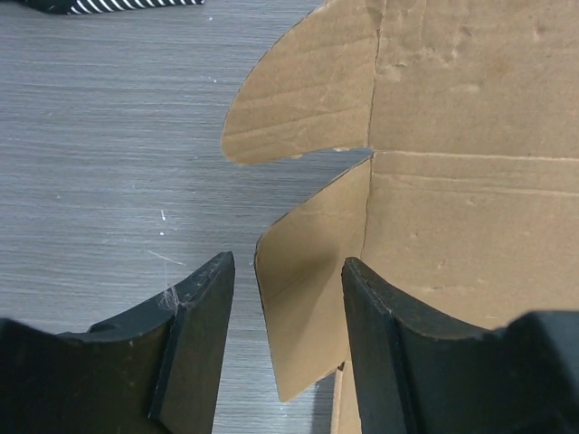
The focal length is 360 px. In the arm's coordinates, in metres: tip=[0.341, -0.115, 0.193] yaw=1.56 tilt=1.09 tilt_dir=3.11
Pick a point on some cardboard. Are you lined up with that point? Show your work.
Cardboard: at (459, 89)
Going straight down, the gripper lands at: (284, 260)
Offset right in the picture ≈ 0.068 m
Offset up in the picture ≈ 0.067 m
Picture right, in the arm's axes = (cos(yaw), sin(yaw)) = (cos(1.56), sin(1.56)) = (0.011, 1.000)
Picture up, in the arm's axes = (-sin(yaw), cos(yaw)) = (-1.000, 0.011)
Move = offset right × picture right + offset up × picture up = 0.068 × (0.011, 1.000) + 0.067 × (-1.000, 0.011) = (-0.066, 0.069) m
Target = tip + move = (0.341, -0.115) + (-0.066, 0.069) = (0.275, -0.046) m
Length of the move = √((-0.066)² + 0.069²) = 0.095 m
Lined up (within 0.02 m)? 0.095 ≥ 0.02, so no
